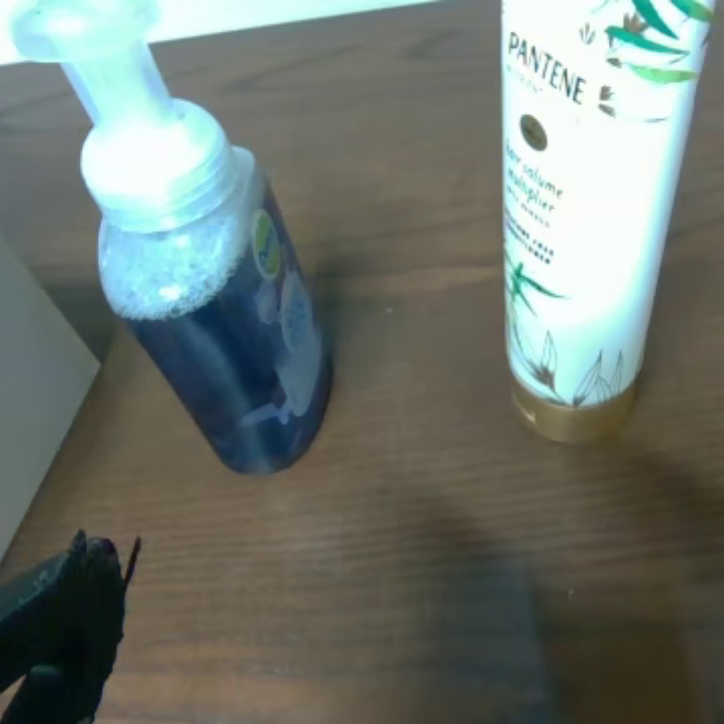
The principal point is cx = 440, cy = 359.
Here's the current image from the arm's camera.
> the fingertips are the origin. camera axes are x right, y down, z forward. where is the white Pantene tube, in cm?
(3.5, -9.9, 4.3)
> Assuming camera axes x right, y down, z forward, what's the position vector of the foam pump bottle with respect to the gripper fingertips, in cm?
(-7.0, -6.2, 9.4)
